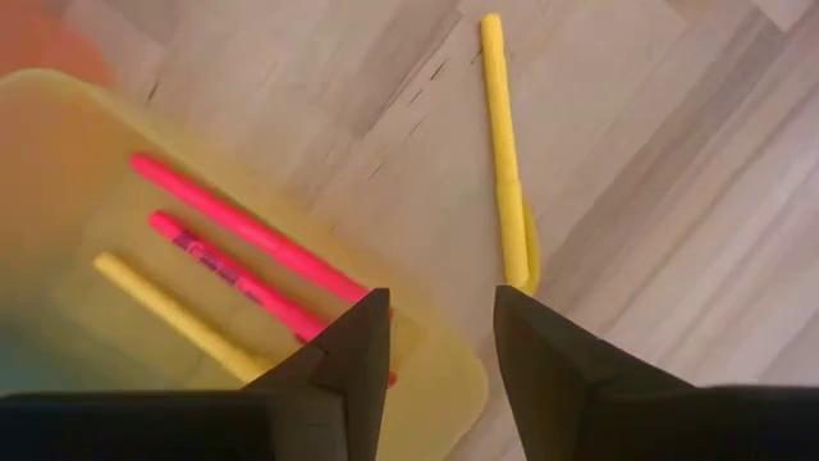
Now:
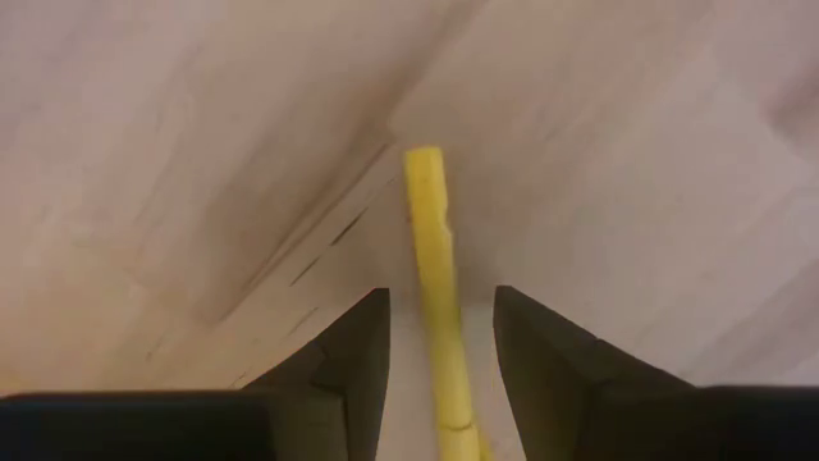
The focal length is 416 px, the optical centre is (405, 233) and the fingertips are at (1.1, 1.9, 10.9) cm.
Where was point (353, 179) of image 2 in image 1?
[442, 39]
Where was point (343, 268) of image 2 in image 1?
[437, 96]
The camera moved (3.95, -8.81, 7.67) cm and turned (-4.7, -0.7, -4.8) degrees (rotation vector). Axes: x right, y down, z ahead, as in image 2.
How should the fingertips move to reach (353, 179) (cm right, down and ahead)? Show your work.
Same point in image 1: (442, 39)
Lens distortion: small
Corrected for the turn = (442, 39) rotated by (4.7, 0.7, 4.8) degrees = (467, 0)
Shift in y = 0 - 179 = -179 px
Pixels from centre = 0 - 233 = -233 px
Depth = (focal length * move down - pixels from centre * move ahead) / shift = (416 * (-8.81) - (-233) * 7.67) / (-179) = (-3664.96 - (-1787.11)) / (-179) = -1877.85 / (-179) = 10.5 cm
Right of the camera = (x - centre x) * depth / focal length = (353 - 405) * 10.5 / 416 = -1.3 cm
Down from the camera = (y - centre y) * depth / focal length = (179 - 233) * 10.5 / 416 = -1.4 cm
From the fingertips = (right, down, depth) - fingertips = (-1.3, -1.4, 10.5) - (1.1, 1.9, 10.9) = (-2.4, -3.3, -0.4) cm
If I closed now, would that point be between the fingertips? no
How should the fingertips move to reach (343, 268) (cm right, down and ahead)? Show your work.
Same point in image 1: (437, 96)
Lens distortion: small
Corrected for the turn = (437, 96) rotated by (4.7, 0.7, 4.8) degrees = (456, 60)
Shift in y = 60 - 268 = -208 px
Pixels from centre = 60 - 233 = -173 px
Depth = (focal length * move down - pixels from centre * move ahead) / shift = (416 * (-8.81) - (-173) * 7.67) / (-208) = (-3664.96 - (-1326.91)) / (-208) = -2338.05 / (-208) = 11.2 cm
Right of the camera = (x - centre x) * depth / focal length = (343 - 405) * 11.2 / 416 = -1.7 cm
Down from the camera = (y - centre y) * depth / focal length = (268 - 233) * 11.2 / 416 = 0.9 cm
From the fingertips = (right, down, depth) - fingertips = (-1.7, 0.9, 11.2) - (1.1, 1.9, 10.9) = (-2.8, -1.0, 0.3) cm
If I closed now, would that point be between the fingertips? maybe
